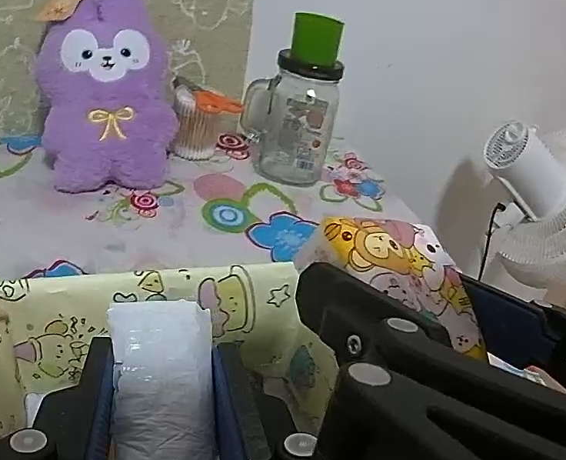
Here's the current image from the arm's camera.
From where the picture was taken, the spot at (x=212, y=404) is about 0.11 meters away.
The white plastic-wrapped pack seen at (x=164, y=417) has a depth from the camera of 0.10 meters.
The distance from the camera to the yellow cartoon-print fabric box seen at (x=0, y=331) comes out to 0.20 meters.
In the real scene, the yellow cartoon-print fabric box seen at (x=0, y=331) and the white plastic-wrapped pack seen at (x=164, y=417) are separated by 0.15 meters, point to point.
